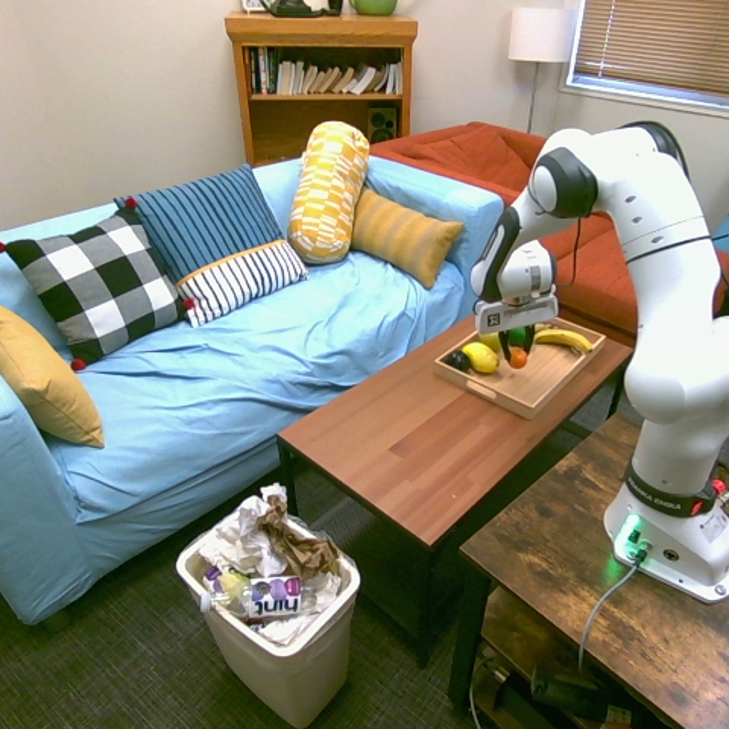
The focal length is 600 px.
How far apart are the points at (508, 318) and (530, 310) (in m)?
0.058
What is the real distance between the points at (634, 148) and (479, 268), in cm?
44.0
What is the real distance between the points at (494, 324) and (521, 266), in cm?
21.0
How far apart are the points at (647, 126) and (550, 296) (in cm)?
55.0
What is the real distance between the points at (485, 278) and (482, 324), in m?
0.198
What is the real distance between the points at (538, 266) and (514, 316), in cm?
19.9
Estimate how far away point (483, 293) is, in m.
1.254
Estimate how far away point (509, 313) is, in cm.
141.8
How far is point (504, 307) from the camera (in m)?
1.404
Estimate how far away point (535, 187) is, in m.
1.060
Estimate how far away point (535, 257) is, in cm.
125.1
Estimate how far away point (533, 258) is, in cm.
124.9
